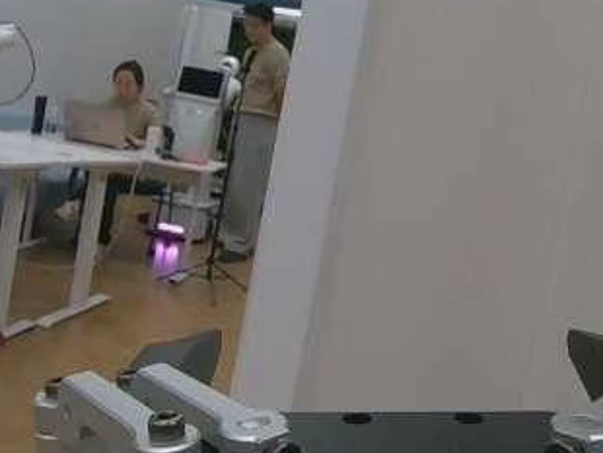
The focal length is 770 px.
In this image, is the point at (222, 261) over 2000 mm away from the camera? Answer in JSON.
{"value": true}
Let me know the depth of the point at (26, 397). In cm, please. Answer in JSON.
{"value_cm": 253.1}
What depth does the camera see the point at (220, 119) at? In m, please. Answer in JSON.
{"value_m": 4.936}
